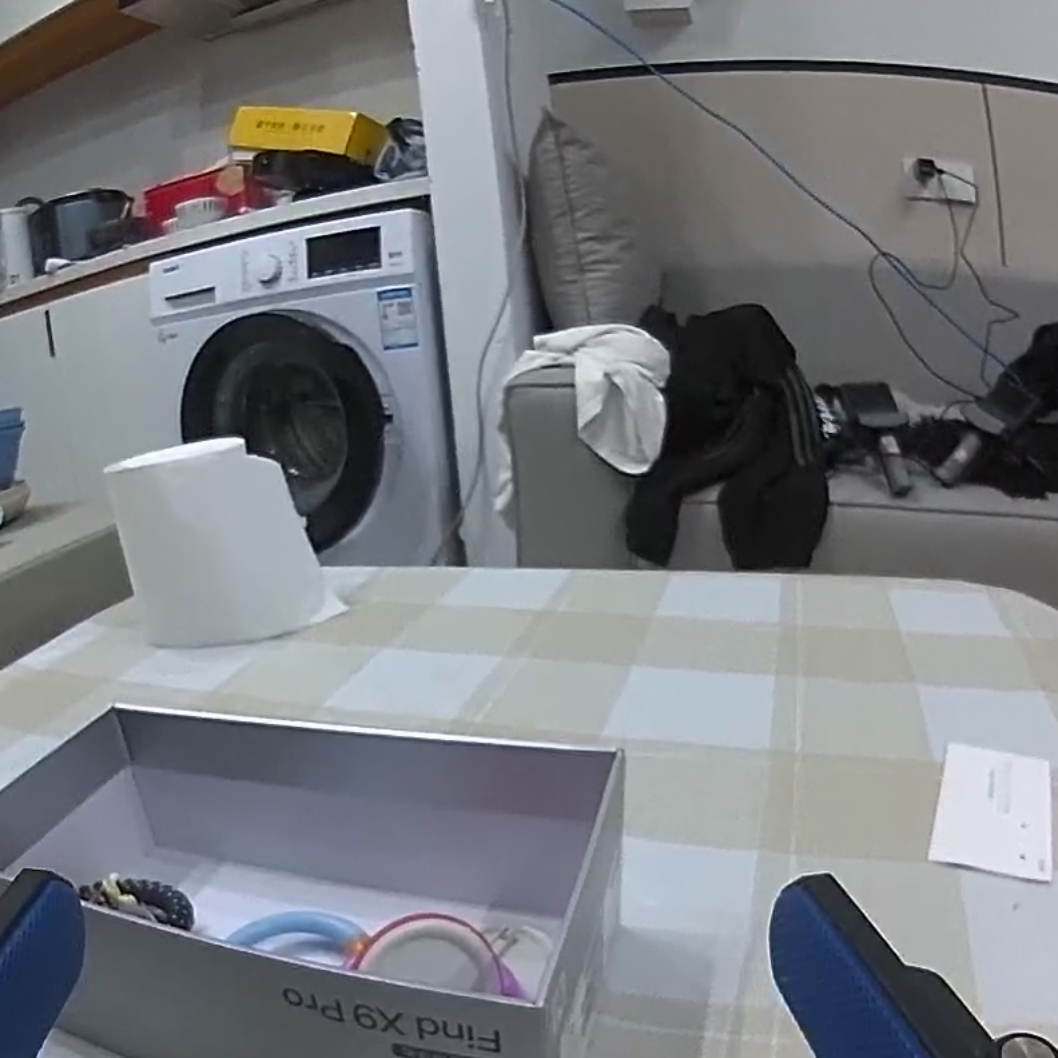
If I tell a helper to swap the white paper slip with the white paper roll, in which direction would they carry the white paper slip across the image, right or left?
Left.
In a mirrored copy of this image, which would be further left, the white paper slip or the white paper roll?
The white paper slip.
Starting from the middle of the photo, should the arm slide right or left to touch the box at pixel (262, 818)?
Left.
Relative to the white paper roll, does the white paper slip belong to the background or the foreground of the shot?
The foreground.
